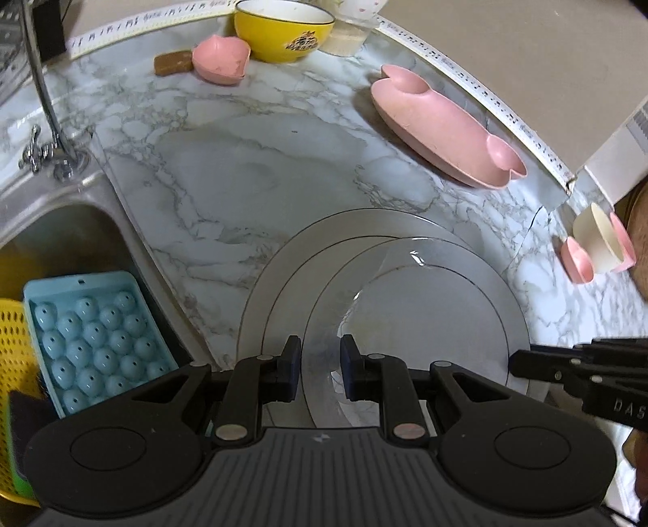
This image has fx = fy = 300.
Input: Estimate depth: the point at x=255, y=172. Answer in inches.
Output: 9.5 in
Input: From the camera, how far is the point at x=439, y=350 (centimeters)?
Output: 17.4 cm
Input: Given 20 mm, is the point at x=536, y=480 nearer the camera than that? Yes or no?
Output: no
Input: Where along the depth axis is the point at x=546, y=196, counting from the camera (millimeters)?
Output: 342 mm
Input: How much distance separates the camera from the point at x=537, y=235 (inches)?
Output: 12.8 in
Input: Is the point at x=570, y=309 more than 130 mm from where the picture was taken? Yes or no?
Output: yes
